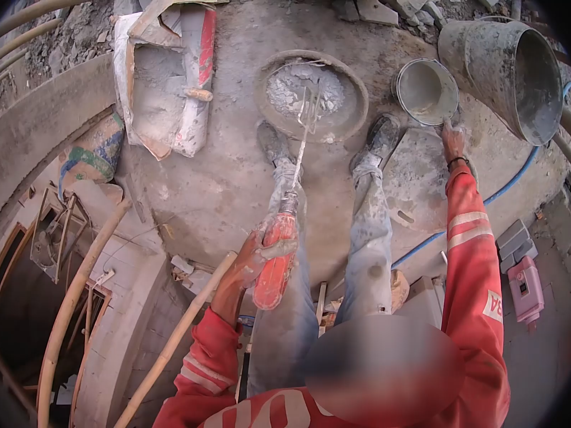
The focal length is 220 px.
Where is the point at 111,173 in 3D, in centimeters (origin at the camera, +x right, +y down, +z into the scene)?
(-78.2, -18.7, 74.6)

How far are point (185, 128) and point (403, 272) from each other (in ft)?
5.01

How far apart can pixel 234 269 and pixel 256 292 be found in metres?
0.05

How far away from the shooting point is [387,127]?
64.8 cm

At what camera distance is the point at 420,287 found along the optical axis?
1310 mm

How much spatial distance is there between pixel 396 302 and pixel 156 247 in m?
1.78

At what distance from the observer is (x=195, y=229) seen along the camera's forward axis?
1332 millimetres

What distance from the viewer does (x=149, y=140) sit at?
2.184 ft

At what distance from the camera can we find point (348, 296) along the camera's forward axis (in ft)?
1.70

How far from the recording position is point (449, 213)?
0.33 meters

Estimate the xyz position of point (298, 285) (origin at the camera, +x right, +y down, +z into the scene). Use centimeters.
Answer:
(3.4, 18.2, 53.8)

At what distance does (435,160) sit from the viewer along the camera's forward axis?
28.57 inches

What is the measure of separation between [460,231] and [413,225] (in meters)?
0.62

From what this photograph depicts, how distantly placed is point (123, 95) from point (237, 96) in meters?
0.43

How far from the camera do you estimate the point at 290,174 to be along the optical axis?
755mm

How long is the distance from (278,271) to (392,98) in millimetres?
666

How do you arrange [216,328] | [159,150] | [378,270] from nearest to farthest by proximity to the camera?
[216,328] → [378,270] → [159,150]

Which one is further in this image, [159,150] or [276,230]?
[159,150]

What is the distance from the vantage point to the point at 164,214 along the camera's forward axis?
1.24 m

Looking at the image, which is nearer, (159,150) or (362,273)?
(362,273)

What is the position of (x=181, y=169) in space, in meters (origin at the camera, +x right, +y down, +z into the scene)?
(-0.504, -0.223, 0.972)

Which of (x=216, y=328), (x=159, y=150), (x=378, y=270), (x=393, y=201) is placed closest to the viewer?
(x=216, y=328)

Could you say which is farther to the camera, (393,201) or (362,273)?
(393,201)
